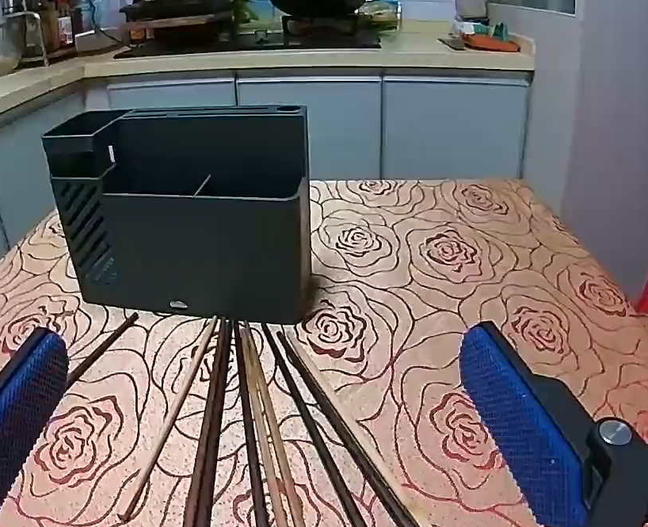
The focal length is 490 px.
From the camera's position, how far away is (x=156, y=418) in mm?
307

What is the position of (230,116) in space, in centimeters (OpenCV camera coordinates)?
(-7.0, -11.1, 35.4)

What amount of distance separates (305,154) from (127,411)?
230 mm

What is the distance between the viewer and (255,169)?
376 millimetres

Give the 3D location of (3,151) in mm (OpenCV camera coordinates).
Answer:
(-682, -223, 861)

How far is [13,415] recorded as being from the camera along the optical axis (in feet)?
0.25

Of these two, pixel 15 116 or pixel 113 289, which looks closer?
pixel 113 289

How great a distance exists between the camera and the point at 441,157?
3.954 feet

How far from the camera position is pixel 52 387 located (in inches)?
3.72

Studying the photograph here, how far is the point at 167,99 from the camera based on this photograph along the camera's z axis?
3.815ft

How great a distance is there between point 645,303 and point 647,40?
0.52 metres

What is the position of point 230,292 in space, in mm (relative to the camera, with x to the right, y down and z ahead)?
(-74, 24, 388)

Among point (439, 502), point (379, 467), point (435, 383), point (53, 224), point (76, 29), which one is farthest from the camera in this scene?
point (76, 29)

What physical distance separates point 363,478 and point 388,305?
0.18 metres

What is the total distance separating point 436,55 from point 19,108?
985 millimetres

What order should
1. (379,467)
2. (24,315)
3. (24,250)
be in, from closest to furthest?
1. (379,467)
2. (24,315)
3. (24,250)

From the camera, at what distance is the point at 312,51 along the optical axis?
108.4cm

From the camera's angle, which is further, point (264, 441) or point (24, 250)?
point (24, 250)

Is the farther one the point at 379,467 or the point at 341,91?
the point at 341,91

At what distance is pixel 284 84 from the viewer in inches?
44.53

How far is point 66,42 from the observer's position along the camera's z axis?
1.31 metres

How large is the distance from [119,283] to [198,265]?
0.08 m

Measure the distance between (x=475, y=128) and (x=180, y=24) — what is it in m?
0.82
